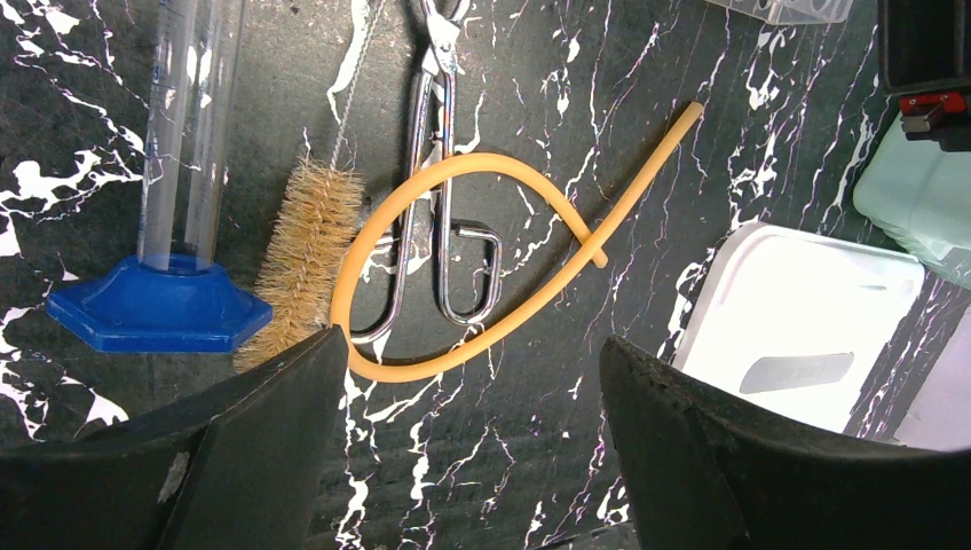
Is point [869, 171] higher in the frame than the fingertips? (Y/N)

Y.

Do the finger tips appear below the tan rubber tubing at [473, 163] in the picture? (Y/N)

Y.

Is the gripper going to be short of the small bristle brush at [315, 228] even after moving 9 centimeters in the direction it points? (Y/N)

N

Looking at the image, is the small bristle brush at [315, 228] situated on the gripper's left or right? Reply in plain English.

That's left.

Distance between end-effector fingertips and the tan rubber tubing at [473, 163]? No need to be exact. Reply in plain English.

Around 8 centimeters to the tan rubber tubing at [473, 163].

